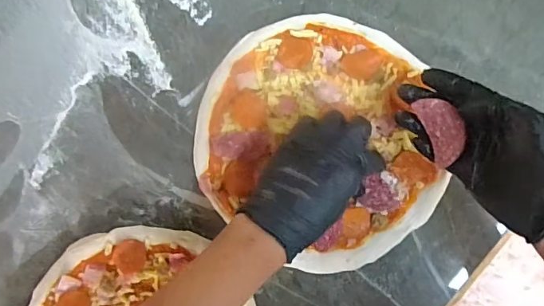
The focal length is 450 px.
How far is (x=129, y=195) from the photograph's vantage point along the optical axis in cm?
52.4

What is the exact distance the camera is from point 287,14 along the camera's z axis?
52.3 centimetres

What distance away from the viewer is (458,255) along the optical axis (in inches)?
19.08

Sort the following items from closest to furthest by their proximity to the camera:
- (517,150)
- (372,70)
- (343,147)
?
1. (517,150)
2. (343,147)
3. (372,70)

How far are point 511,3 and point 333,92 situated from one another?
8.68 inches

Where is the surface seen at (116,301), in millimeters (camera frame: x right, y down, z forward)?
(-179, 170, 512)

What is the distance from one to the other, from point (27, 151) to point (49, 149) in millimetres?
26

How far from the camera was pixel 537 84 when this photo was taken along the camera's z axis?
19.27 inches

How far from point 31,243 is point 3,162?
105mm

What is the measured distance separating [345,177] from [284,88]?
0.509ft

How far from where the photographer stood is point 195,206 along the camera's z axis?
1.717 feet

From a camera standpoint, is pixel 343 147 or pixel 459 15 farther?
pixel 459 15

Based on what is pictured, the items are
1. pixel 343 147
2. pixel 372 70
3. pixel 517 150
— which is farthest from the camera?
pixel 372 70

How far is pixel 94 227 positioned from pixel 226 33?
27.7 centimetres

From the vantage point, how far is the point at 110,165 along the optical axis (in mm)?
525

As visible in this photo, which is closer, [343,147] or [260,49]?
[343,147]

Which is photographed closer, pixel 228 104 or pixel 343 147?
pixel 343 147

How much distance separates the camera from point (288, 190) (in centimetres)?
39.8

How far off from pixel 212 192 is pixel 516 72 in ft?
1.18

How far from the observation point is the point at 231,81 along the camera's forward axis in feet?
1.69

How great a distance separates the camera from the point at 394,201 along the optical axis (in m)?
0.48

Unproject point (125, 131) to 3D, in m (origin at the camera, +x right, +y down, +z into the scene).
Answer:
(-0.171, -0.025, 0.523)

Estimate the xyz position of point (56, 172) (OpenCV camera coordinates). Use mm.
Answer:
(-261, 24, 540)
